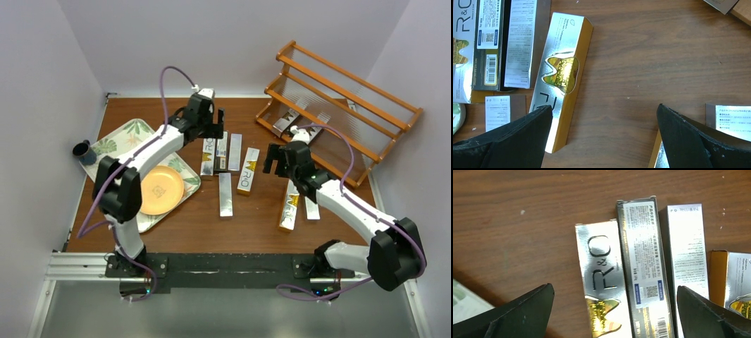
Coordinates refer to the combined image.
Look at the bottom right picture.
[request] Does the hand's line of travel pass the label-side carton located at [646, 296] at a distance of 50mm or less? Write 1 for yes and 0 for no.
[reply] 0
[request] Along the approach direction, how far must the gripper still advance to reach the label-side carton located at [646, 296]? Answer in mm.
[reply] 48mm.
